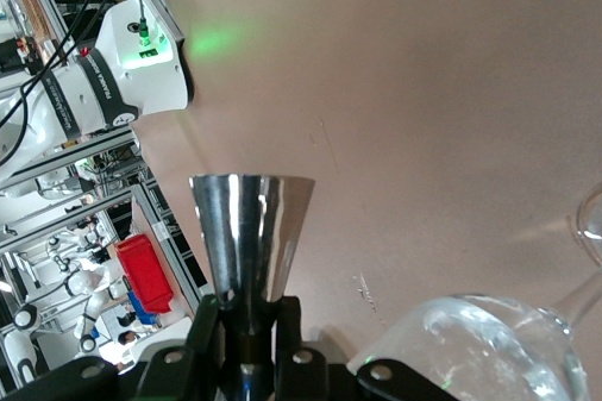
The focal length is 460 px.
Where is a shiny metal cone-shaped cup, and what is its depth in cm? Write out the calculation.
Position in the image: (252, 215)
Opposite edges: (245, 333), (252, 175)
Size in pixels = √((252 − 245)² + (333 − 175)²) = 158 px
Actual size ≈ 4.9 cm
Distance from the camera = focal length × actual size / size in pixels = 460 × 4.9 / 158 = 14.3 cm
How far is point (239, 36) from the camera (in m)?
0.545
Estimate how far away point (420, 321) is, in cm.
18.3
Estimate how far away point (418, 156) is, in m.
0.361
